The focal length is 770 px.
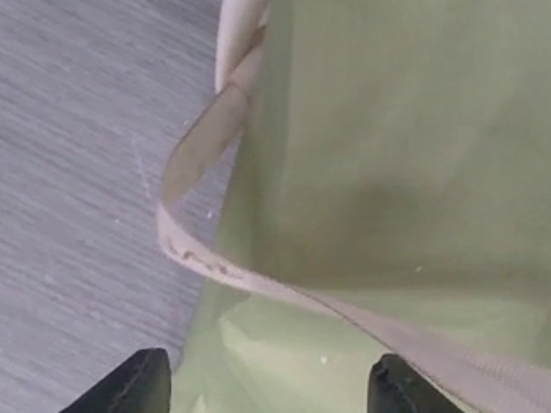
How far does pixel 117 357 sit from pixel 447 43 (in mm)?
191

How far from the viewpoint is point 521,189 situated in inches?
5.84

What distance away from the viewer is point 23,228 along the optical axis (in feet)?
0.889

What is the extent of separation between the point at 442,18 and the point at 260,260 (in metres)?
0.067

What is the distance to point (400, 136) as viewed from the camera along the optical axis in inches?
5.92

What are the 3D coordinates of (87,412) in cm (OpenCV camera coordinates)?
(-2.7, 2.9, 10.6)

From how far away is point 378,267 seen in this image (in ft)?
0.544

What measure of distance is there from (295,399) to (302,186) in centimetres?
7.8

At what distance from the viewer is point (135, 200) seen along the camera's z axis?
26.3cm

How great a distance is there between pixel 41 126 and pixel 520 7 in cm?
17.1

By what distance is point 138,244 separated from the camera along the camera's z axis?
268 mm

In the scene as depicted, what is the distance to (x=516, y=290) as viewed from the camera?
0.521 ft

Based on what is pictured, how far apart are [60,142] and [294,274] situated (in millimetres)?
120

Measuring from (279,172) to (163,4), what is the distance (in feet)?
0.342

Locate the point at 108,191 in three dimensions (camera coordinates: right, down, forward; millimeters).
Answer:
(-57, -5, 263)

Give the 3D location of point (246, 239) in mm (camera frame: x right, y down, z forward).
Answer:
(-7, 8, 180)

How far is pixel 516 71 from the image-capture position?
14.0 cm

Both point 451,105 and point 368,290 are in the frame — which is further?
point 368,290

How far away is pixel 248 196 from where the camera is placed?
0.586 ft
